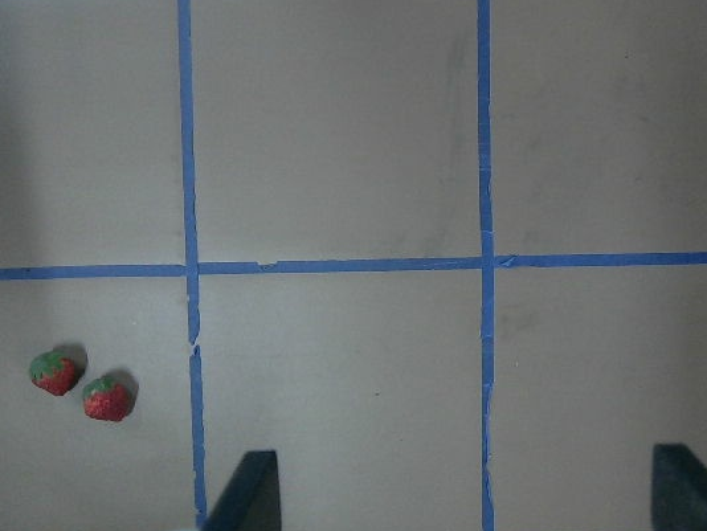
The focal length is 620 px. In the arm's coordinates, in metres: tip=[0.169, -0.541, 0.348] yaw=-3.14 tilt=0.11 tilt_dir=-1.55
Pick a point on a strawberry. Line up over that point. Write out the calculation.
Strawberry: at (56, 372)
Where the gripper would land: (436, 314)
Error right in the picture ≈ -0.302 m
Error up in the picture ≈ -0.038 m
Picture right, in the arm's axes = (cos(yaw), sin(yaw)) = (cos(-3.14), sin(-3.14)) = (-1.000, -0.002)
Picture up, in the arm's axes = (-sin(yaw), cos(yaw)) = (0.002, -1.000)
Move = error right × picture right + error up × picture up = -0.302 × (-1.000, -0.002) + (-0.038) × (0.002, -1.000) = (0.302, 0.039) m
Target = tip + move = (0.169, -0.541) + (0.302, 0.039) = (0.471, -0.502) m
Distance to move = √(0.302² + 0.039²) = 0.305 m
Lined up before moving (within 0.02 m)? 0.305 ≥ 0.02, so no
